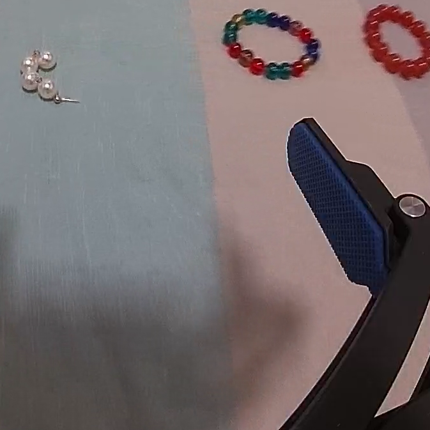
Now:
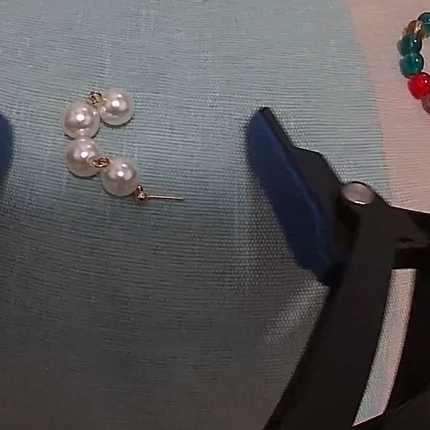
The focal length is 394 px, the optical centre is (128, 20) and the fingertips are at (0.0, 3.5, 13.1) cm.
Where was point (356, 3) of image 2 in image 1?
[198, 7]
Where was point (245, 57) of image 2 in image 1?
[120, 36]
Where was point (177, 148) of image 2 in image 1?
[78, 77]
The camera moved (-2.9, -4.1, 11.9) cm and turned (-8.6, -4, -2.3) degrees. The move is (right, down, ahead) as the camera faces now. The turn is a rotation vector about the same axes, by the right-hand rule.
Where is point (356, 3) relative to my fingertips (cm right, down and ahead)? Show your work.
In image 1: (198, 7)
Lens distortion: too large to triangulate
Depth by eye ≈ 15.1 cm
Right of the camera ≈ 9.9 cm
Down from the camera ≈ -0.8 cm
Offset = (right, down, depth) - fingertips = (9.9, -0.8, 15.1) - (0.0, 3.5, 13.1) = (9.9, -4.3, 2.0) cm
Between the fingers? no
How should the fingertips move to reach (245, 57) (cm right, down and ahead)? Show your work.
In image 1: (120, 36)
Lens distortion: small
With the camera's turn undone = (120, 36) rotated by (8.6, 4, 2.3) degrees = (148, -23)
Disparity in x = 148 - 245 = -97 px
Pixels from centre = 148 - 128 = 20 px
Depth = (focal length × move right - pixels from centre × move ahead) / disparity = (394 × (-2.9) - 20 × 11.9) / (-97) = (-1142.6 - 238) / (-97) = -1380.6 / (-97) = 14.2 cm
Right of the camera = (x - centre x) × depth / focal length = (245 - 128) × 14.2 / 394 = 4.2 cm
Down from the camera = (y - centre y) × depth / focal length = (57 - 20) × 14.2 / 394 = 1.3 cm
Offset = (right, down, depth) - fingertips = (4.2, 1.3, 14.2) - (0.0, 3.5, 13.1) = (4.2, -2.2, 1.1) cm
Between the fingers? no
